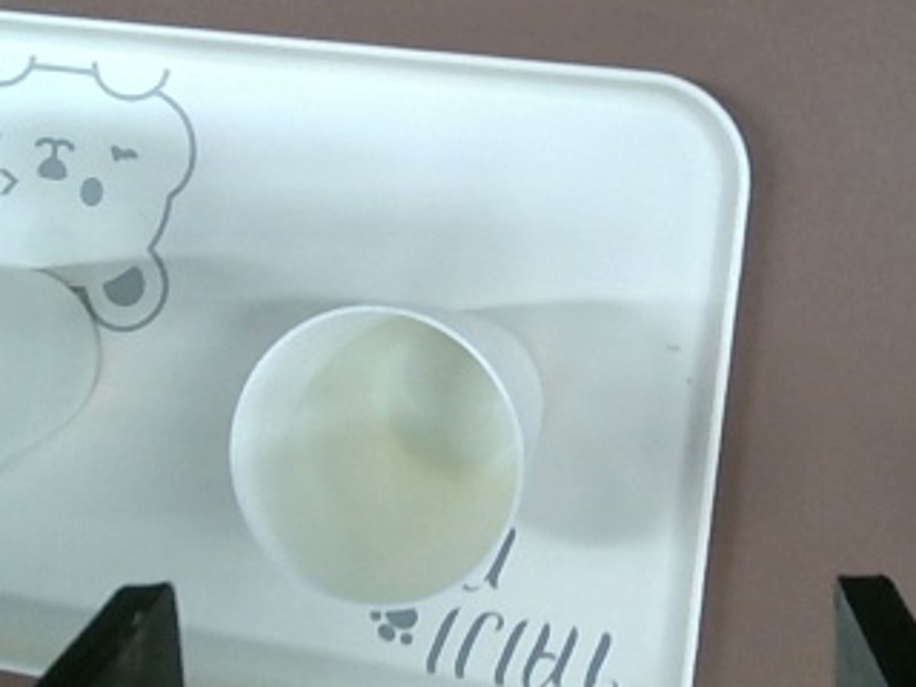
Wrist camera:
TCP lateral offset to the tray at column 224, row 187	Left: 10.7 centimeters.
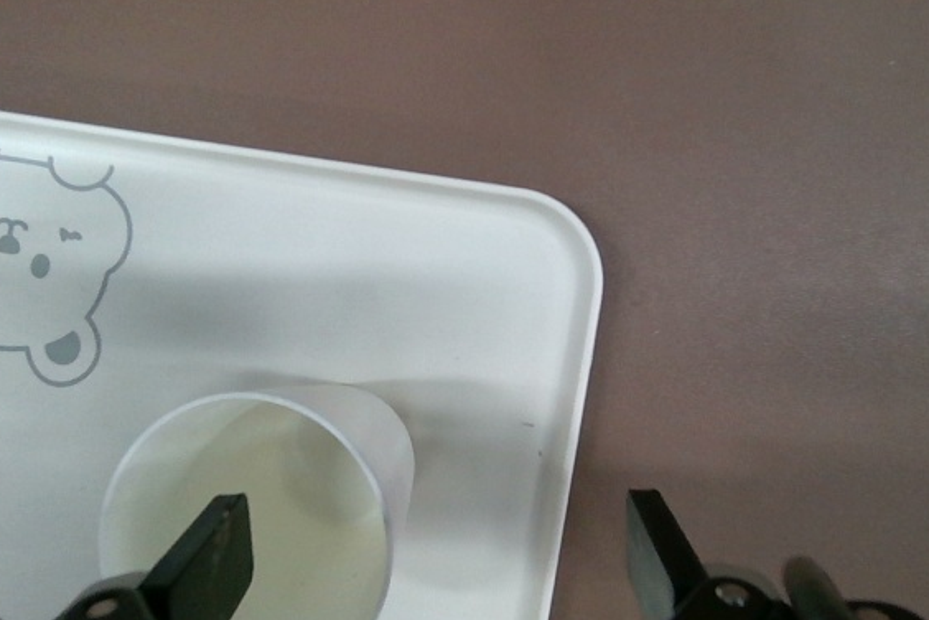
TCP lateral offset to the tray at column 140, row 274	Left: 12.3 centimeters.
